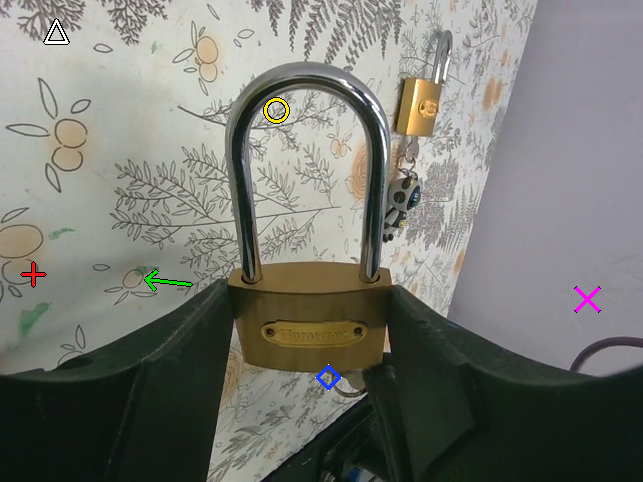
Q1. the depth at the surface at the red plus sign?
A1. Looks like 12.5 centimeters.

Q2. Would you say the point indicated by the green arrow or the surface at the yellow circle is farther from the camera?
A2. That's the surface at the yellow circle.

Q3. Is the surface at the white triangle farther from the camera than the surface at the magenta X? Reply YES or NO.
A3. NO

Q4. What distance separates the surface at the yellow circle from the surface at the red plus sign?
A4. It's about 12.3 centimeters.

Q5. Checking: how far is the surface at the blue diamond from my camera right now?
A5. About 33.2 centimeters from the camera.

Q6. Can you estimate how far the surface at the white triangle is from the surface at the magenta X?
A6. It's about 65.1 centimeters.

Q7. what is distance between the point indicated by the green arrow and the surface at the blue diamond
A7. The distance is about 21.4 centimeters.

